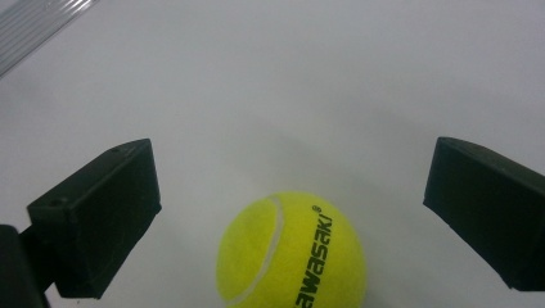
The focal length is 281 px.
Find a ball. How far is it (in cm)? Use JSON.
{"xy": [292, 252], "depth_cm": 10.1}
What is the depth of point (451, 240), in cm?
15.0
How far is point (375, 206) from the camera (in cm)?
16.4
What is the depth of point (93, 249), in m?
0.061
